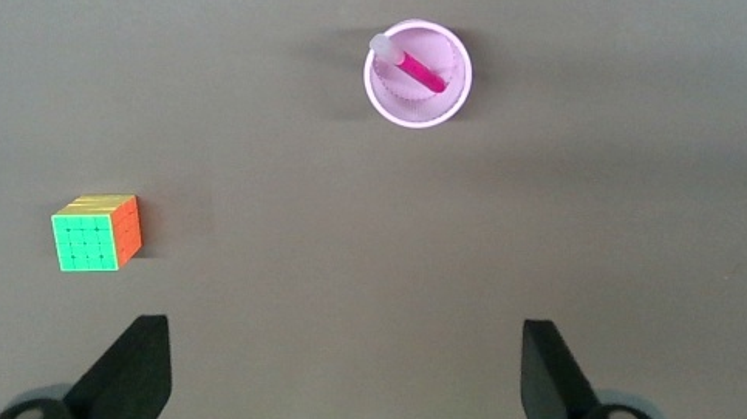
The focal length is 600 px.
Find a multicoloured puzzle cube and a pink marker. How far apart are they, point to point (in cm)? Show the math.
Multicoloured puzzle cube: pixel (98, 231), depth ≈ 57.9 cm
Pink marker: pixel (384, 48), depth ≈ 48.8 cm
Gap in the image plane ≈ 32.2 cm
Depth gap = 57.9 - 48.8 = 9.1 cm
Straight-line distance = √(gap in the image plane² + depth gap²) = √(32.2² + 9.1²) = 33.5 cm
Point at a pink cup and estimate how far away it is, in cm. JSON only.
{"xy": [432, 110], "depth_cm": 54.8}
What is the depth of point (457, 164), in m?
0.616
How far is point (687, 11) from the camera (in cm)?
57.7
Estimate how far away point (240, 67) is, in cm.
59.9
